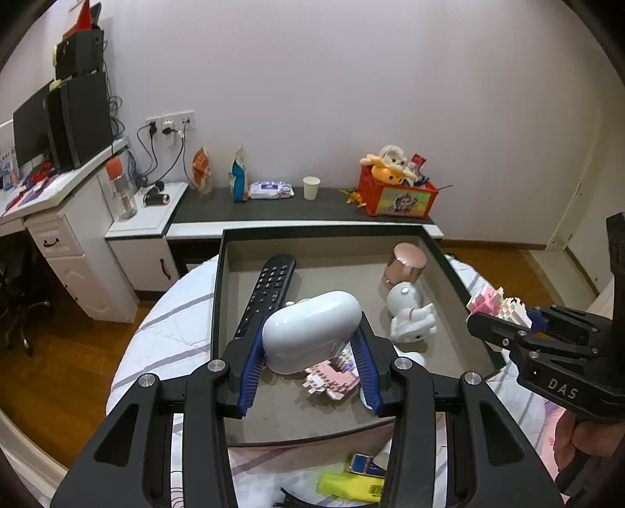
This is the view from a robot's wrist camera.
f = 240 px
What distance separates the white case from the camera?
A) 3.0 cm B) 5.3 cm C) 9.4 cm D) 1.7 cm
C)
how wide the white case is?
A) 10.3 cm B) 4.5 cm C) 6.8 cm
B)
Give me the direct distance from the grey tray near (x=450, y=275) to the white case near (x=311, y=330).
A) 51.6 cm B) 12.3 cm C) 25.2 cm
C)
